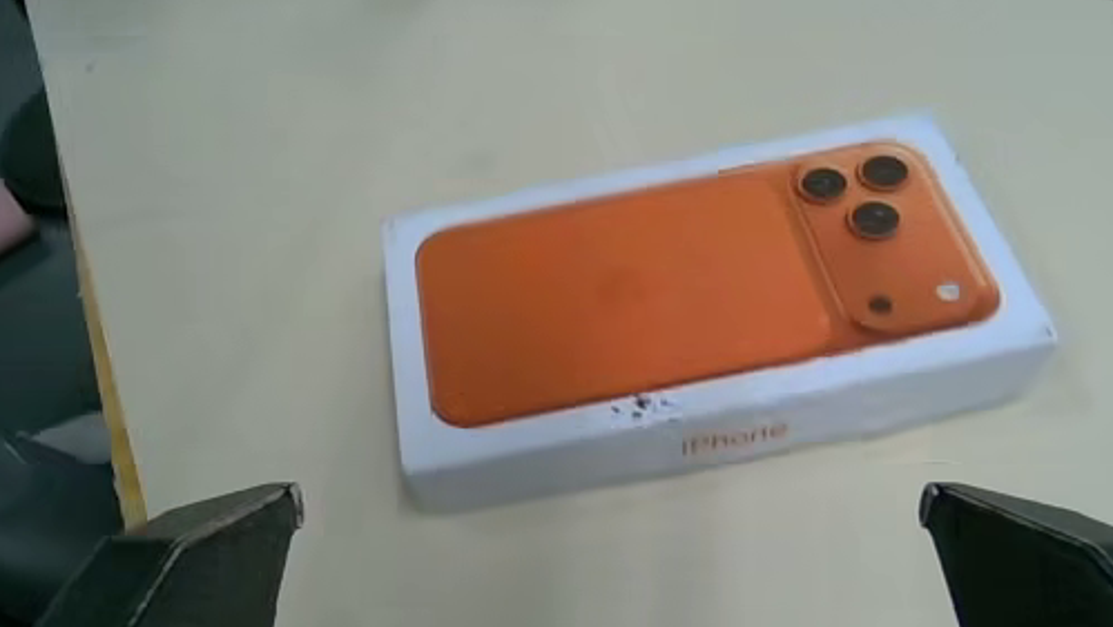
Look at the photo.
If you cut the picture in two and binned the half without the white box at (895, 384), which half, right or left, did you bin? left
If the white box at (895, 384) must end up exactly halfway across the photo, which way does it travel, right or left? left
